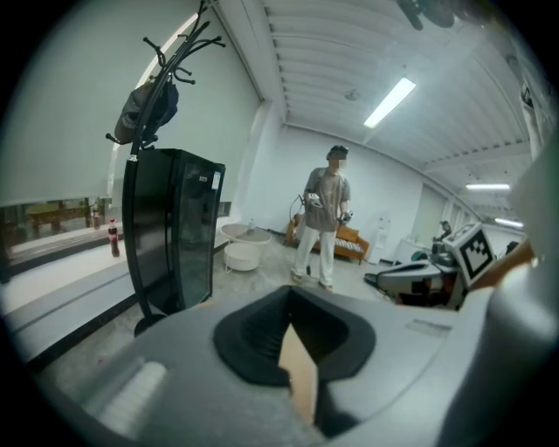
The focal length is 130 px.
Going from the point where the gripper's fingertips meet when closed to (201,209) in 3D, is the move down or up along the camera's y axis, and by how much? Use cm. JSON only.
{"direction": "up", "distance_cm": 10.1}

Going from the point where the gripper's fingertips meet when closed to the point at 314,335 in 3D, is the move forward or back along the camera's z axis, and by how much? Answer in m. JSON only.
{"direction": "back", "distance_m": 0.041}

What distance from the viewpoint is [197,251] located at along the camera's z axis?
713 mm

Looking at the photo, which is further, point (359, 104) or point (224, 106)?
point (359, 104)

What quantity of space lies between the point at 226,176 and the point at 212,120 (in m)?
0.77

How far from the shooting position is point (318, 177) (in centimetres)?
135.8

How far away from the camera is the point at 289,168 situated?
2927 millimetres

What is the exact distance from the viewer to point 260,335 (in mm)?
65

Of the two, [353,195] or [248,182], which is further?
[353,195]

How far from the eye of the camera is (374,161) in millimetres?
2703

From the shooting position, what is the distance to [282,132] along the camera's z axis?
2.85 metres

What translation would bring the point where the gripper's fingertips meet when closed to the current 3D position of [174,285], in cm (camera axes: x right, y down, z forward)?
(-61.3, 31.1, 43.2)

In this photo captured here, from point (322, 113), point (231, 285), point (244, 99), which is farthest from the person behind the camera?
point (322, 113)

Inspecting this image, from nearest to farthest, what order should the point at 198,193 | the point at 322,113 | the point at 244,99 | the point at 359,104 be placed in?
1. the point at 198,193
2. the point at 244,99
3. the point at 359,104
4. the point at 322,113

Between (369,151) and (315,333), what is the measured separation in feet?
12.18

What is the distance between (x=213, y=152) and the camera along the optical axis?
51.28 inches

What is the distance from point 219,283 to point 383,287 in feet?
4.40

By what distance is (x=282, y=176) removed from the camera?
2958 mm

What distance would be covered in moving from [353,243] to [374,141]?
8.053ft

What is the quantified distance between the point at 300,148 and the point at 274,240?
7.153ft

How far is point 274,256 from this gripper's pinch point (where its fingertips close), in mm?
2013

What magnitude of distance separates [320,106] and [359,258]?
10.316 ft

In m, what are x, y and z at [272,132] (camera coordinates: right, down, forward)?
(-0.262, -1.752, 2.391)

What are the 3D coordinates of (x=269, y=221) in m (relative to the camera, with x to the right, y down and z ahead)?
(-0.388, 0.073, 3.102)

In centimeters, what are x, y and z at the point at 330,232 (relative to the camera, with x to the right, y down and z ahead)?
(49.5, 16.0, 140.6)

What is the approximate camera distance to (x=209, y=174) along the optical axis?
666 mm
